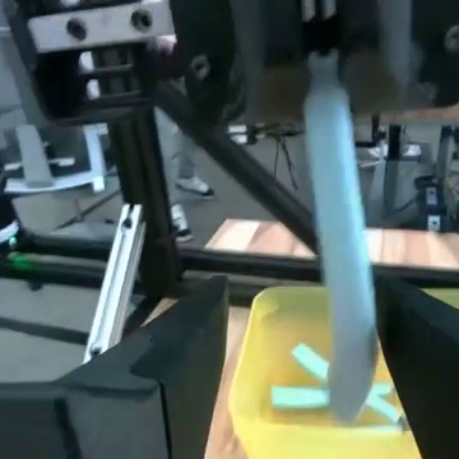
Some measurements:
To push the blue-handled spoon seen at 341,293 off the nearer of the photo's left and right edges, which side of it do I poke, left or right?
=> left
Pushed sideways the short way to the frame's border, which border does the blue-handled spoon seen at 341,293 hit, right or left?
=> right
